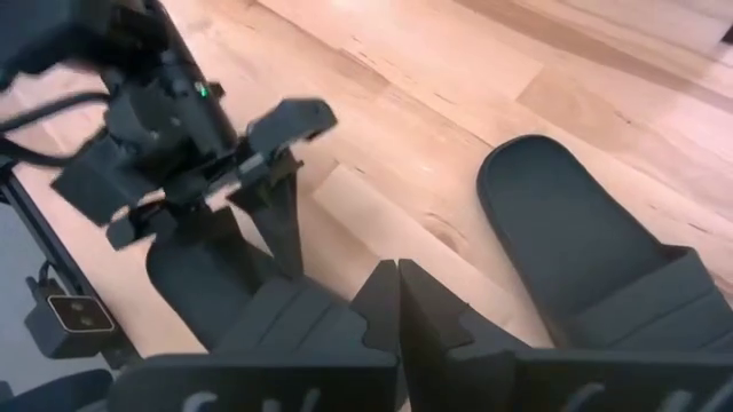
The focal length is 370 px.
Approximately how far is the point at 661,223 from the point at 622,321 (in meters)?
0.117

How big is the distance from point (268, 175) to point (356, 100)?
0.171 meters

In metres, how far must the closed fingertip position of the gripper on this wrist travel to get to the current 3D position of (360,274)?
0.200

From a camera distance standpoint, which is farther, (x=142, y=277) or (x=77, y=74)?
(x=77, y=74)

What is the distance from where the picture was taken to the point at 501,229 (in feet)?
0.887

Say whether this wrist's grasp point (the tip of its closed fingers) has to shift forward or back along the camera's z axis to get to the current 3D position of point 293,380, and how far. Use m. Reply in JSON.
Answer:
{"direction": "back", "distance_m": 0.074}

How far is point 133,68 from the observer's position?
0.214 metres

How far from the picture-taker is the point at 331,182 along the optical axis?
1.109ft

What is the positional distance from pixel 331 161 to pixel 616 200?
9.30 inches

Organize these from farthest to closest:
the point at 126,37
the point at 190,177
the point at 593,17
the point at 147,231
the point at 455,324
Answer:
the point at 593,17 > the point at 147,231 > the point at 190,177 > the point at 126,37 > the point at 455,324

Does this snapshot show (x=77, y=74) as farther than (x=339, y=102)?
Yes

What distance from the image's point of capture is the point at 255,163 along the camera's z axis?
21.3 cm

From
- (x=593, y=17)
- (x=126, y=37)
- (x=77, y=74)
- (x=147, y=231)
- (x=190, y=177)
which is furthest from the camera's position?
(x=77, y=74)

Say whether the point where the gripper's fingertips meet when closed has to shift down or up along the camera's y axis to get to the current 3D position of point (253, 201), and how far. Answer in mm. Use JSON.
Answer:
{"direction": "up", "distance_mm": 23}

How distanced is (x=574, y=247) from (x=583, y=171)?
0.059 m

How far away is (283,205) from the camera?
249mm

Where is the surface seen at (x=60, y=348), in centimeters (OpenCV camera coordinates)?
(-23.2, 10.6, 28.2)

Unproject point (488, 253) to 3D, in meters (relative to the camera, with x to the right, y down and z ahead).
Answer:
(0.097, 0.035, 0.292)

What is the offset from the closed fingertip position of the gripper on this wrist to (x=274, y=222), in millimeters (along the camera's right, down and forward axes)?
(-68, -10, 130)

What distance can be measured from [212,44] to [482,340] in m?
0.464

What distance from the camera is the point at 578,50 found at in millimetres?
333

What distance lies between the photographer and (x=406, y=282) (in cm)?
9.0

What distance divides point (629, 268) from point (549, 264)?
0.157 ft

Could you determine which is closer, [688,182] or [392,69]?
[688,182]

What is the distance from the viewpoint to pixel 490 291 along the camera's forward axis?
28.2 centimetres

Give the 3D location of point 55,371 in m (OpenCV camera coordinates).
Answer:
(-0.265, 0.139, 0.316)

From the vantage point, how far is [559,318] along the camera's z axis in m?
0.236
